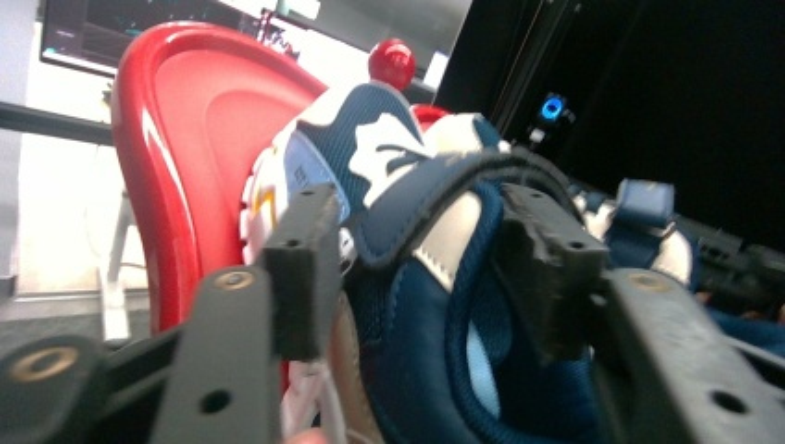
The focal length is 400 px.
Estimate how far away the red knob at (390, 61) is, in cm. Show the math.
Actual span ~ 3.2 cm
Edge pixels: (369, 53), (414, 71)
Apparent span = sqrt((414 - 369)**2 + (71 - 53)**2) = 48 px
Depth = focal length * actual span / apparent span = 400 * 3.2 / 48 = 26.7 cm
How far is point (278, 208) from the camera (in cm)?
15.1
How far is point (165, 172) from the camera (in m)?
0.154
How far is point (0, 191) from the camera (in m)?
1.190
